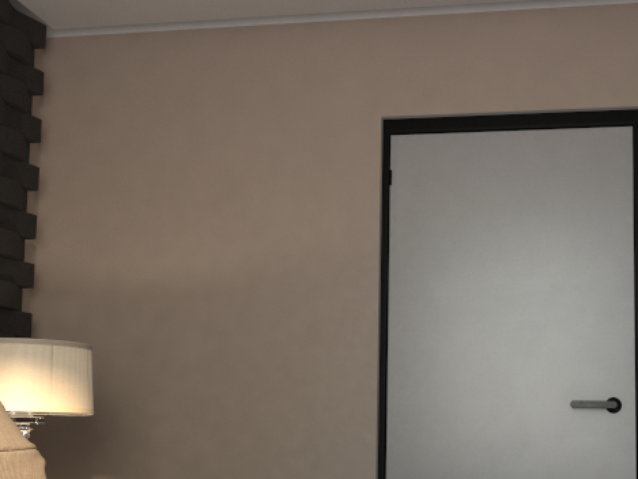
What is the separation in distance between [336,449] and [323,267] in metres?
0.72

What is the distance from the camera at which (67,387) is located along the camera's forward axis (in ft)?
12.3

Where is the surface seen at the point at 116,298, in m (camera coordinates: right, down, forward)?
(-0.83, 0.24, 4.91)

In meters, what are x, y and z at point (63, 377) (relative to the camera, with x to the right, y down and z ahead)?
(-0.80, 0.43, 3.75)

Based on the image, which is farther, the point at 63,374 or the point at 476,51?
the point at 476,51

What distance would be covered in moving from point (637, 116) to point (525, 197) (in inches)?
20.5

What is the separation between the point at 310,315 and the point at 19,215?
122 cm

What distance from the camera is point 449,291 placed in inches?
183

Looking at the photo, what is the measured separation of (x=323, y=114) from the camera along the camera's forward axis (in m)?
4.84

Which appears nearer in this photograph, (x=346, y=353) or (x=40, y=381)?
(x=40, y=381)

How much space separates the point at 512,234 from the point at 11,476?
2.71 m

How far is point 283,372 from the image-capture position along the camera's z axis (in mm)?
4696

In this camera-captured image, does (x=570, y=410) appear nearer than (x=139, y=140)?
Yes

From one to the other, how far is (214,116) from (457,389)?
149 cm

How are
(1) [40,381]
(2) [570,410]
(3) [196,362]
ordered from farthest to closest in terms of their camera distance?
1. (3) [196,362]
2. (2) [570,410]
3. (1) [40,381]

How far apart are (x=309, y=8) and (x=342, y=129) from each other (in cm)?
49

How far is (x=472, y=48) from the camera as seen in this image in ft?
15.6

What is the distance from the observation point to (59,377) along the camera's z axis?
374 centimetres

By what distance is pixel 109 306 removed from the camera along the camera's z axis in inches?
193

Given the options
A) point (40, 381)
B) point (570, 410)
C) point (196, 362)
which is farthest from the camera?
point (196, 362)

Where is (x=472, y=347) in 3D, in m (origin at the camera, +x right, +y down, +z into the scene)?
(0.59, 0.42, 4.60)

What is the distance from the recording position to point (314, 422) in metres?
4.63

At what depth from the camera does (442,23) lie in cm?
479
